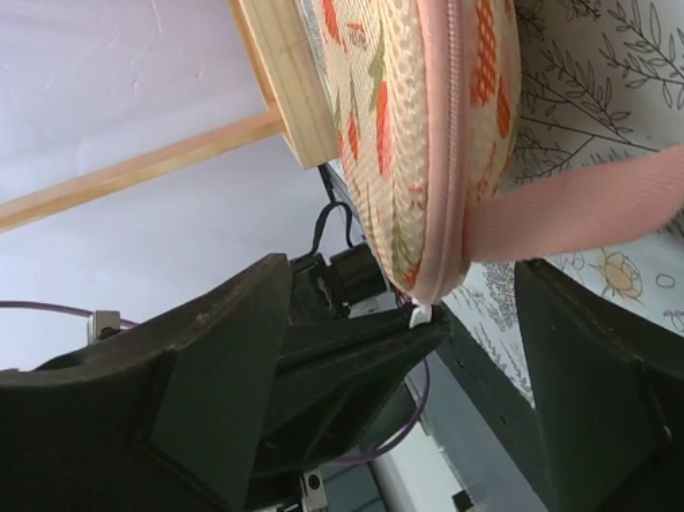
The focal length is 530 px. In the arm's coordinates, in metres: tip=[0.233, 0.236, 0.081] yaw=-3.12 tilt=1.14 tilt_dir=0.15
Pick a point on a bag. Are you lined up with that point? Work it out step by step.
Bag: pixel (431, 218)
Where the gripper would land, going straight down: (601, 179)
Error right in the image: about 0.003 m
Error up in the image: about 0.024 m (as if seen from straight overhead; perspective puts the point's pixel below the landing spot)
Image right, in the arm's axes = (cos(yaw), sin(yaw)) = (cos(-3.12), sin(-3.12)) = (-1.000, -0.022)
Image up, in the arm's axes = (-sin(yaw), cos(yaw)) = (0.022, -1.000)
Move = error right * image right + error up * image up = 0.003 * (-1.000, -0.022) + 0.024 * (0.022, -1.000) = (-0.002, -0.024) m
Goal = tip + move = (0.233, 0.236) + (-0.002, -0.024) = (0.231, 0.212) m
Distance to move = sqrt((-0.002)^2 + (-0.024)^2) = 0.024 m
Lined up (within 0.02 m)? 0.024 >= 0.02, so no
